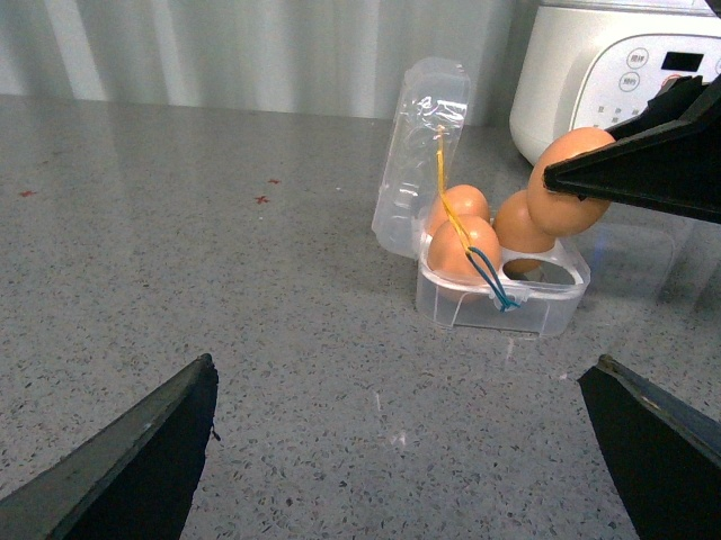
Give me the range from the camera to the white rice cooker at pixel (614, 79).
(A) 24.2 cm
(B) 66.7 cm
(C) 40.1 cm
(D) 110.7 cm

(C) 40.1 cm

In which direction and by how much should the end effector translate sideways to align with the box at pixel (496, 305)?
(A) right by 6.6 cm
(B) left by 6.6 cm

(A) right by 6.6 cm

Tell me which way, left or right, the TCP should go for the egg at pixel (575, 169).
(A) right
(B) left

(A) right

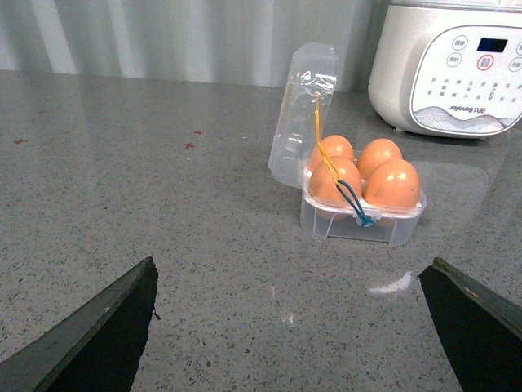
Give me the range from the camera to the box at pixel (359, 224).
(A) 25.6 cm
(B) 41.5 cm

(A) 25.6 cm

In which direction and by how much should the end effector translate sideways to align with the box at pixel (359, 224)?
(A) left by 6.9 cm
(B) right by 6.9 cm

(B) right by 6.9 cm

